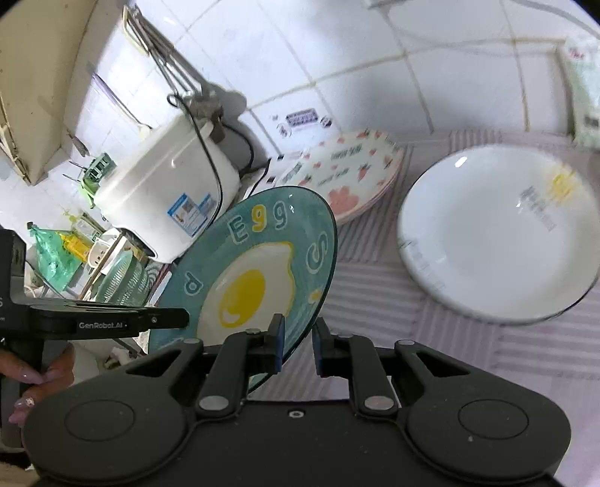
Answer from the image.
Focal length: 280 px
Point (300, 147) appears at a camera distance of 0.505 meters.
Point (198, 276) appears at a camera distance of 0.232 meters.
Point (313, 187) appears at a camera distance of 0.408 meters.
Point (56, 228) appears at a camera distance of 1.271 meters.
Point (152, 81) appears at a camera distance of 0.477 meters.
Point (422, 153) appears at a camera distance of 0.333 meters.
